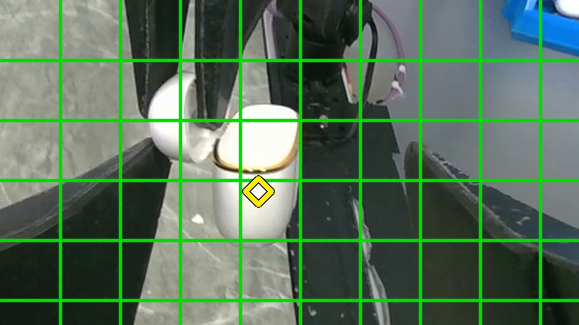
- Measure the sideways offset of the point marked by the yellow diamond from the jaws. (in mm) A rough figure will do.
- To line the gripper up with the point marked by the yellow diamond, it needs to move 6mm left.
